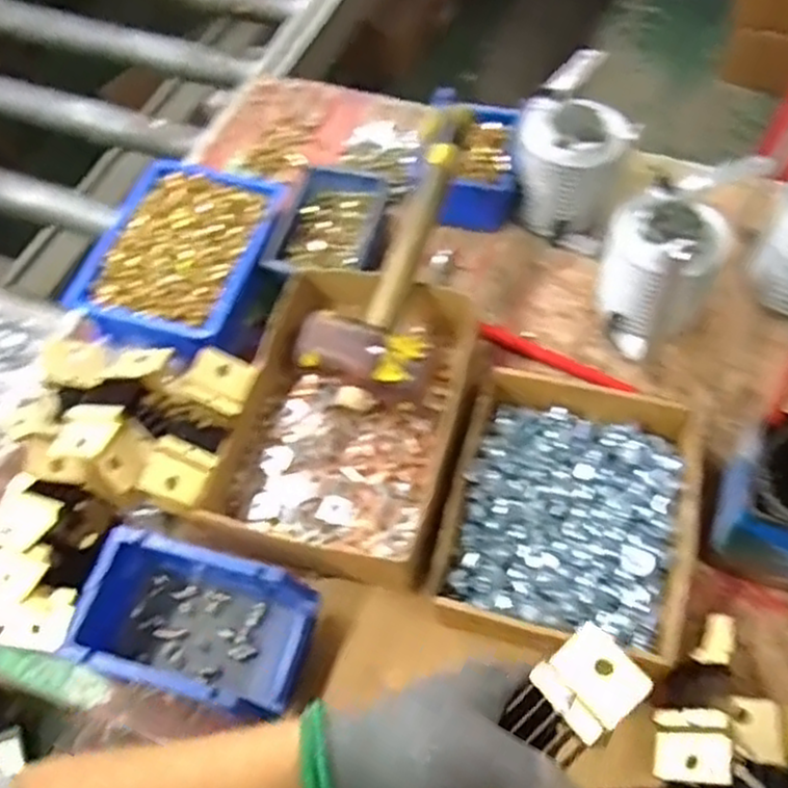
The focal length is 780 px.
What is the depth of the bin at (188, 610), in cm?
58.5
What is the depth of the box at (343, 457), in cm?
68.1
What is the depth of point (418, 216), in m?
0.66
